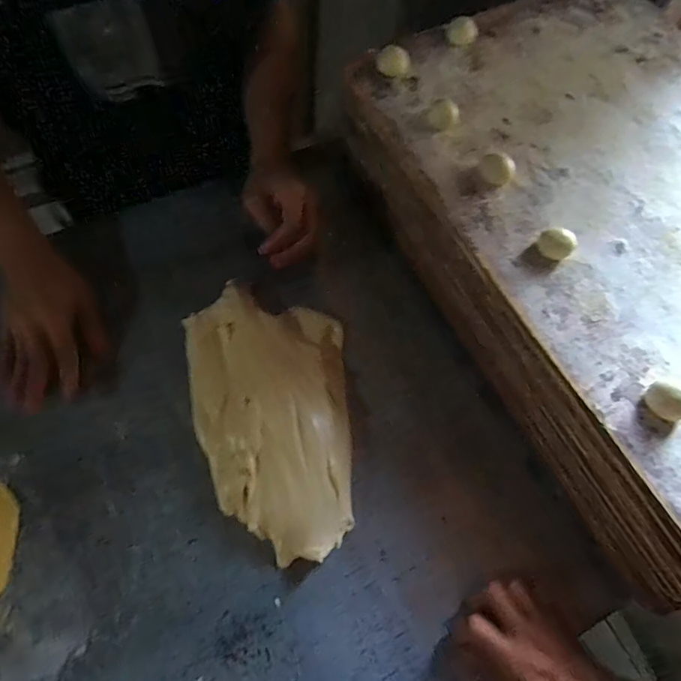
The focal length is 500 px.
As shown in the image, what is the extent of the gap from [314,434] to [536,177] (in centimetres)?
34.9

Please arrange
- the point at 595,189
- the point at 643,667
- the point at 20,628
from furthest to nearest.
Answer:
the point at 643,667, the point at 595,189, the point at 20,628

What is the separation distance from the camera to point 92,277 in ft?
1.818

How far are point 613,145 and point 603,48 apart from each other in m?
0.173

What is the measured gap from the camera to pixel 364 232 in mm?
615

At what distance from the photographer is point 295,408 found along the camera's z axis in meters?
0.487

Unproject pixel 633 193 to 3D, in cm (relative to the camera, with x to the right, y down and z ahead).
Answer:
(30.4, -15.3, 51.8)

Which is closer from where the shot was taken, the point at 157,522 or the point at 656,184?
the point at 157,522

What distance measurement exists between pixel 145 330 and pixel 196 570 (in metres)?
0.259

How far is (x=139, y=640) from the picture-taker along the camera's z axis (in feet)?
1.418

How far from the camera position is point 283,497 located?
462mm

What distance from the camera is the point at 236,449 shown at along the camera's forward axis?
1.576 ft

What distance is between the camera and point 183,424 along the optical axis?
0.508 metres

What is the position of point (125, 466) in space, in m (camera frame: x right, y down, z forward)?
(-0.209, 0.123, 0.485)

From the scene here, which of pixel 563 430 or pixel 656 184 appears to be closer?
pixel 563 430

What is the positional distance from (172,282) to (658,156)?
564 millimetres

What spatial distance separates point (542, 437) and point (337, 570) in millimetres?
240

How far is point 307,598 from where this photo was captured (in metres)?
0.451

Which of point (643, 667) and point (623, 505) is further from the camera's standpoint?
point (643, 667)

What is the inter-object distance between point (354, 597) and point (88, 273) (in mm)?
437

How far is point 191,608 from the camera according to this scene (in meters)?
0.444

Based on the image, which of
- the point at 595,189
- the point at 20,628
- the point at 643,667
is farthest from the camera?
the point at 643,667

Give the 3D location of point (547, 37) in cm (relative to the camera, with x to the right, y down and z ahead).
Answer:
(25.3, -37.2, 61.0)
